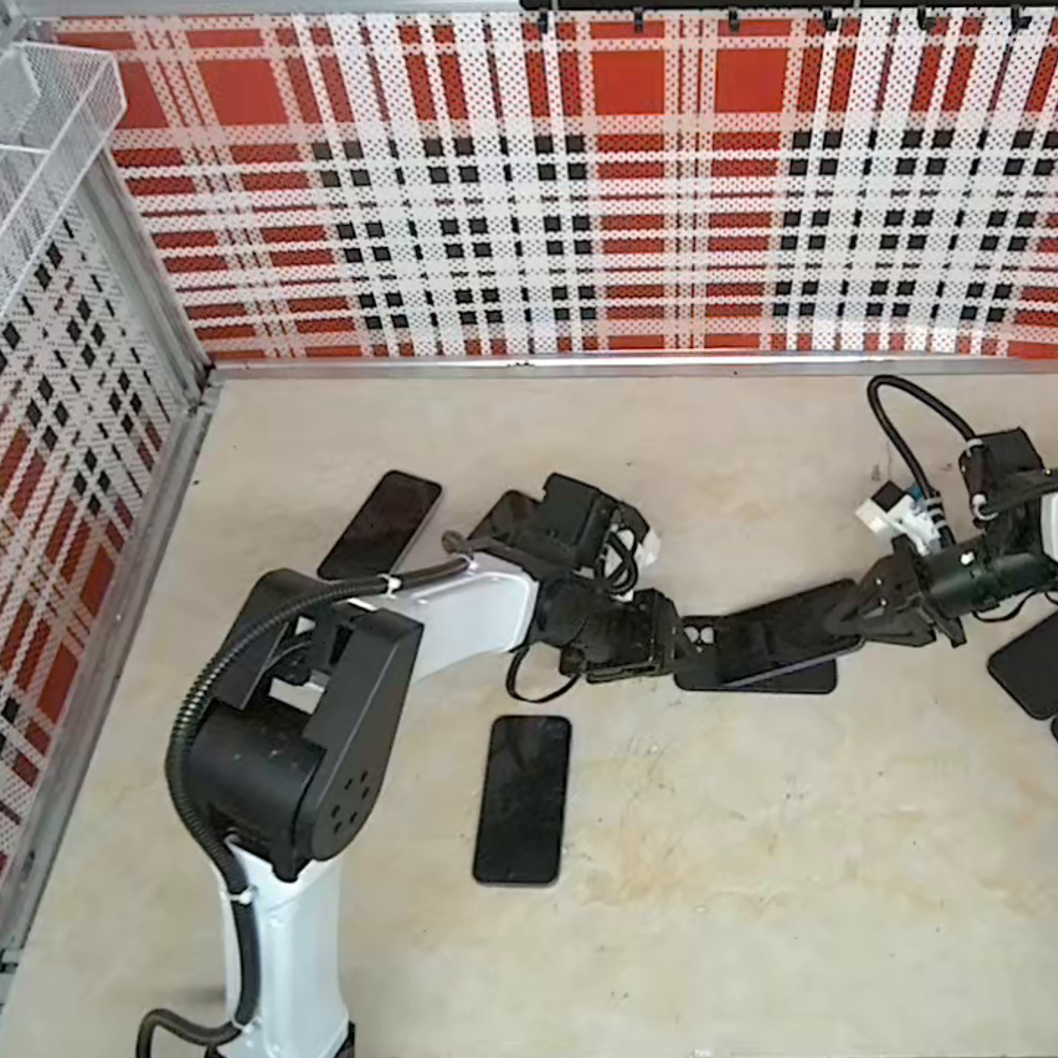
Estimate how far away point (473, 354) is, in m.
1.29
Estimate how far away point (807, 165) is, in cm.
109.2
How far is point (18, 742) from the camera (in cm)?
94.4
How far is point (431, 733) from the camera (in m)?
0.95
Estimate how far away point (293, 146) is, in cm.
105.5
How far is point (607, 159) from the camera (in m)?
1.08
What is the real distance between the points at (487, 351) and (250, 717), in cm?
78.9
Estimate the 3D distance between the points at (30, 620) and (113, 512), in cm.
17.6
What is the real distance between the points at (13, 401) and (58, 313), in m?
0.11
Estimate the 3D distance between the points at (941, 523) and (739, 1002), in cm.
41.8
